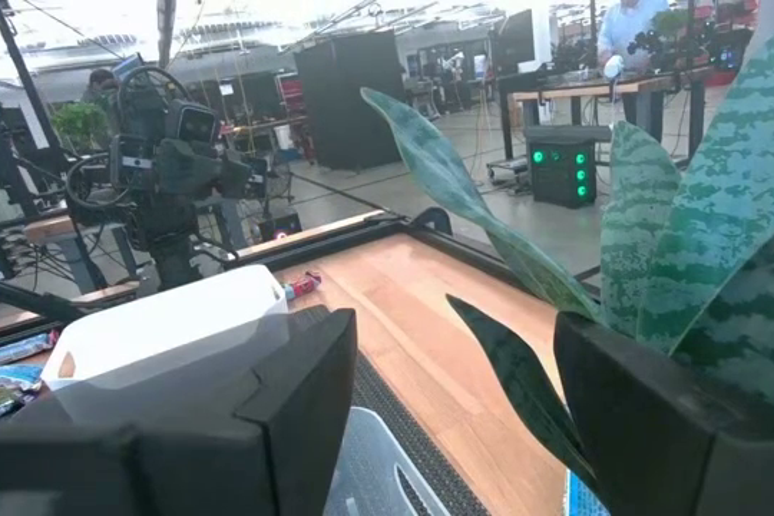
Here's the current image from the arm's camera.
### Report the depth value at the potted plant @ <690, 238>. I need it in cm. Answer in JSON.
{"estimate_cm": 13.6}

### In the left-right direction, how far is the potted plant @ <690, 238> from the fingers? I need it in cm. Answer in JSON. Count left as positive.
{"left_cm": -7.0}

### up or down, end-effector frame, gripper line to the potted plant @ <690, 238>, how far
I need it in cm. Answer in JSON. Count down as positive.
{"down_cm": -1.4}

